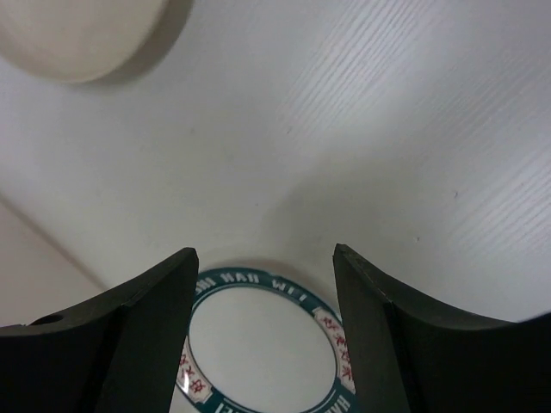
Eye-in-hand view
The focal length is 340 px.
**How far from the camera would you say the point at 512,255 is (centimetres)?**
21.1

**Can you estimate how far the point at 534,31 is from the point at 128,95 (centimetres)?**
25.6

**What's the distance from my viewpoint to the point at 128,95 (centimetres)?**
25.3

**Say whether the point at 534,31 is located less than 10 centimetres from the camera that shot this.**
no

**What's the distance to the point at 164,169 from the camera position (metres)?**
0.264

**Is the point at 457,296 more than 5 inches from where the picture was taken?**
yes

